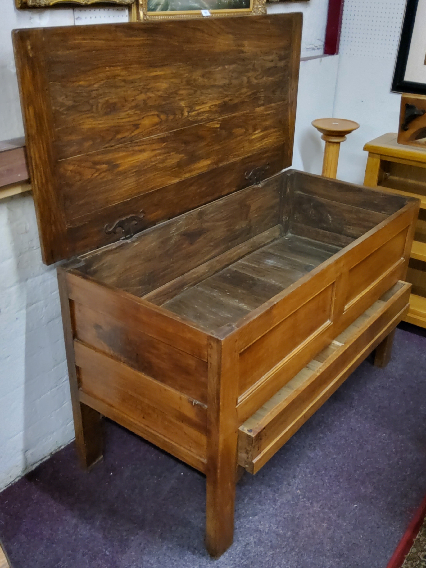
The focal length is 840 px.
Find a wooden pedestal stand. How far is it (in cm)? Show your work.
Location: (333, 141)
Opposite edges: (328, 176), (337, 118)
Size in the image = sqrt((337 - 328)^2 + (176 - 118)^2) = 59 px
Physical size: about 30.1 cm
Distance from the camera = focal length * physical size / size in the image = 840 * 30.1 / 59 = 428.5 cm
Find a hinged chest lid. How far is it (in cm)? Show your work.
Location: (151, 120)
Opposite edges: (31, 168), (299, 57)
Size in the image = sqrt((299 - 31)^2 + (168 - 57)^2) = 290 px
Physical size: about 111.4 cm
Distance from the camera = focal length * physical size / size in the image = 840 * 111.4 / 290 = 322.7 cm
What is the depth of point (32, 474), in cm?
347.8
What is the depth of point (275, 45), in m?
3.767
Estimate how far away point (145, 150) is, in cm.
325.3
